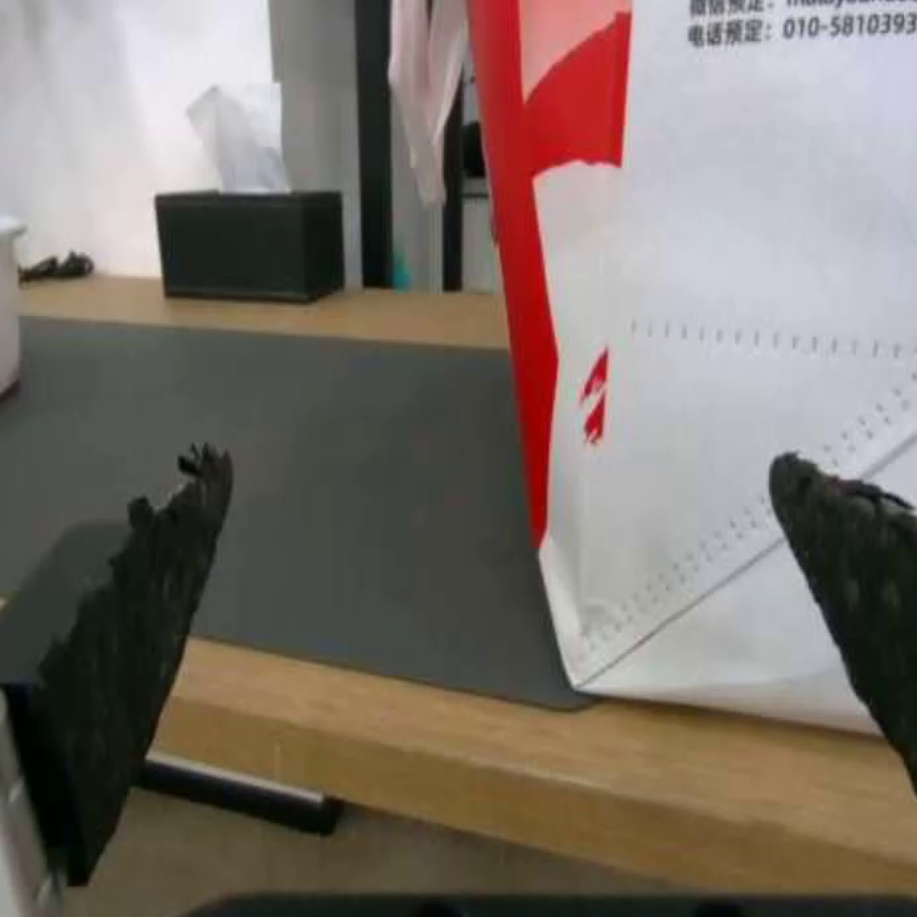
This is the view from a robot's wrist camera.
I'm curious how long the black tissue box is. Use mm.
229
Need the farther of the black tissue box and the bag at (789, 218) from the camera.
black tissue box
